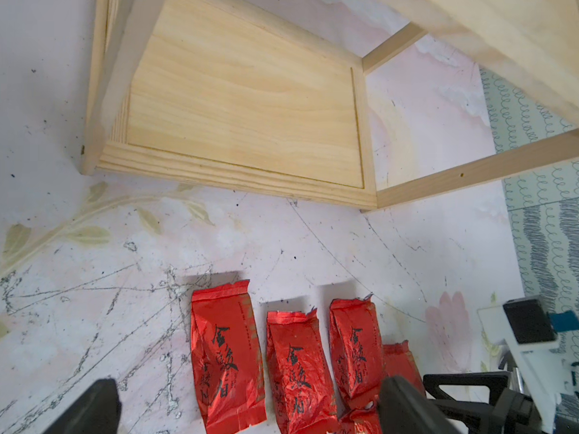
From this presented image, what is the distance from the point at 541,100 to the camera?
173 mm

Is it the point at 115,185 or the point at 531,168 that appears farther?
the point at 531,168

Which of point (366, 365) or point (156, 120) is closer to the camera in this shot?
point (156, 120)

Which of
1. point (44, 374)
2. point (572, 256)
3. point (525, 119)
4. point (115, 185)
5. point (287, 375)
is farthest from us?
point (525, 119)

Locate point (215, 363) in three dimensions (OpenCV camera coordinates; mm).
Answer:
(-57, 102, 239)

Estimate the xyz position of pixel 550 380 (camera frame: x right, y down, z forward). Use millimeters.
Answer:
(225, 134, 321)

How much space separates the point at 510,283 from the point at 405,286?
29.4 centimetres

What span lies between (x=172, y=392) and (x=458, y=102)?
634 mm

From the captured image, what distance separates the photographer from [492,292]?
0.567 meters

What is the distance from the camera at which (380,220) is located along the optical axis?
0.423 m

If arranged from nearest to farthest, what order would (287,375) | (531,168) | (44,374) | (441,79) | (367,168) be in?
(44,374) < (287,375) < (531,168) < (367,168) < (441,79)

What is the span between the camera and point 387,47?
1.336ft

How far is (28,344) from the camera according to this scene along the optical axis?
0.185 metres

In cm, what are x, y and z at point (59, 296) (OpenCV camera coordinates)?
(-15.3, 4.9, 20.0)

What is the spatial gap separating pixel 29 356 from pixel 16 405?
0.025 metres

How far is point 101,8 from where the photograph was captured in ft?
0.801

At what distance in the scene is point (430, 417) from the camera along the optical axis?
8.2cm

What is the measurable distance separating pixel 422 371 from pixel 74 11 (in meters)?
0.496

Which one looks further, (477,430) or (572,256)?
(572,256)

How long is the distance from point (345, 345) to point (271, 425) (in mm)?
95

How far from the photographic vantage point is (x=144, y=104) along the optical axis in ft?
0.774

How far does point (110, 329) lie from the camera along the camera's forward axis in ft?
0.706

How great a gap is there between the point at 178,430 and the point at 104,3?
1.045 ft
